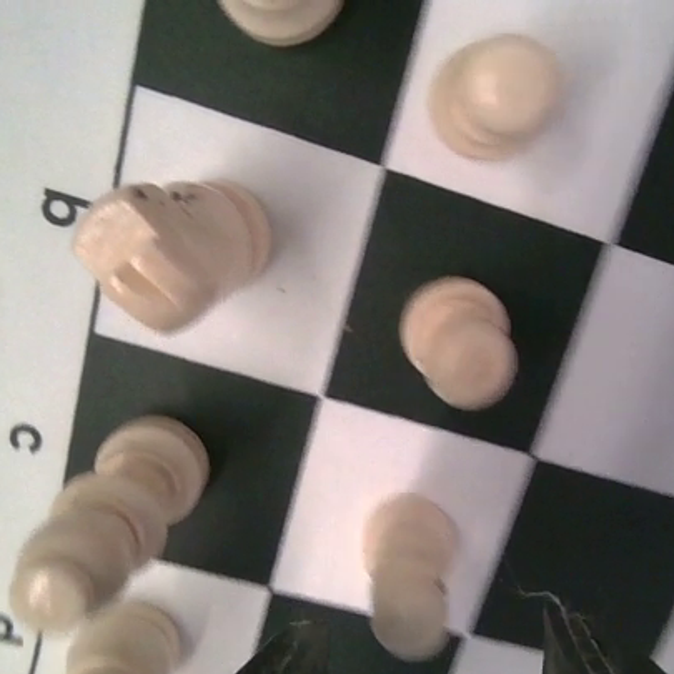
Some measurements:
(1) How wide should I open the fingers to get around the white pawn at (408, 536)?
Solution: 11 millimetres
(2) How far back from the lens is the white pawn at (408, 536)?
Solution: 117 millimetres
